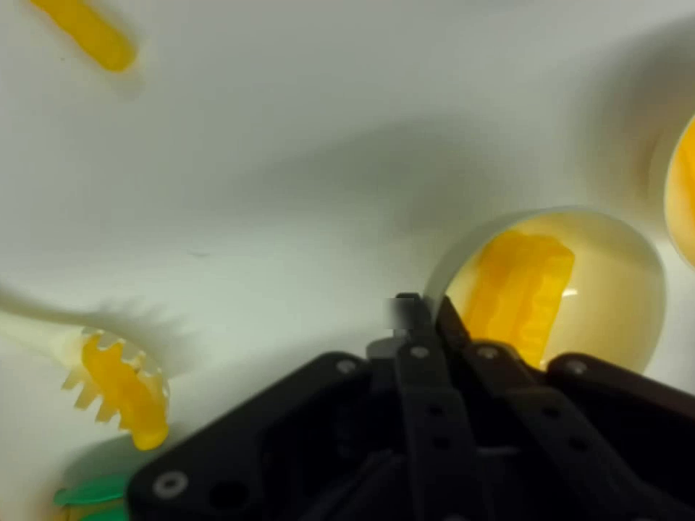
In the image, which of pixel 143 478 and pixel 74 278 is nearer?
pixel 143 478

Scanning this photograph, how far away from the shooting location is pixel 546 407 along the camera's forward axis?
101 mm

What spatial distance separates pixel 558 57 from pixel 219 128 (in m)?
0.130

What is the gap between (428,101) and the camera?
0.672 feet

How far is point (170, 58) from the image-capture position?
19.7 centimetres

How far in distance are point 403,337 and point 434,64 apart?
0.111 meters

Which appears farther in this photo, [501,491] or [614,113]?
[614,113]

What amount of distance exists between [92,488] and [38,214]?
0.125 meters

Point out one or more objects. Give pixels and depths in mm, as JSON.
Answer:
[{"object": "pasta spoon", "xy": [19, 322], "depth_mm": 222}, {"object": "small cream-white bowl", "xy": [617, 297], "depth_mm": 184}]

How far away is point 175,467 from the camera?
0.088 m

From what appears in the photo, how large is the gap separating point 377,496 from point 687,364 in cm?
21.5

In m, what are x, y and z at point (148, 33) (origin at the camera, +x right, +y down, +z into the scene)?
(-0.074, -0.084, 0.194)

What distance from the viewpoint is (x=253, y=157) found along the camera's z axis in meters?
0.210

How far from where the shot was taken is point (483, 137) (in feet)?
0.689

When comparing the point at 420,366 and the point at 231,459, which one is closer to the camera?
the point at 231,459

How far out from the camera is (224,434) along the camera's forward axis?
0.319 ft

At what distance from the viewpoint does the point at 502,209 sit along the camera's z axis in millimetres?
220

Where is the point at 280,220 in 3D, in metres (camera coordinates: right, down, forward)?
(-0.028, -0.017, 0.219)
